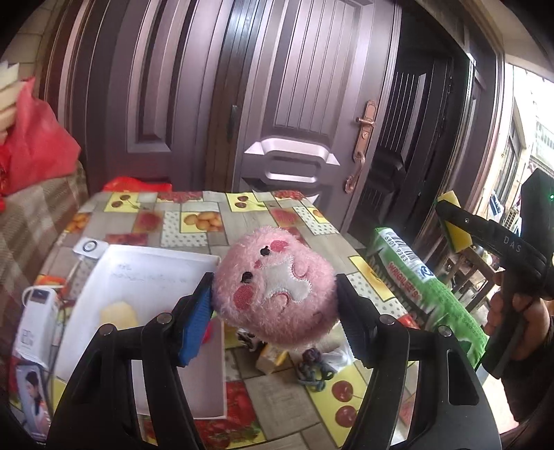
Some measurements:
I need to know if the table at (x=215, y=211) is closer than 300 mm to the camera. Write 1 for yes and 0 for no.

0

Along the viewing direction, how far away is the dark door at (x=305, y=87)?

811 mm

What is the depth value of the spot at pixel (x=300, y=173)?

1050 mm

